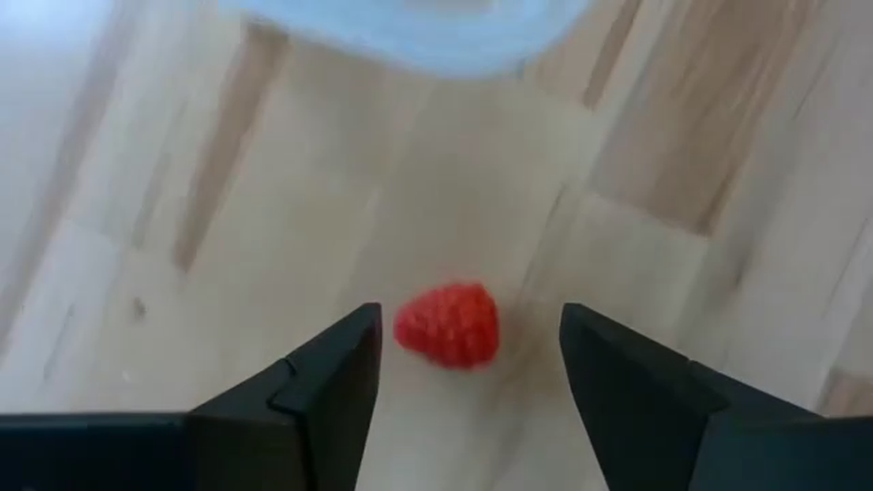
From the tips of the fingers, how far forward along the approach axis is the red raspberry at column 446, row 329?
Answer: ~0.3 inches.
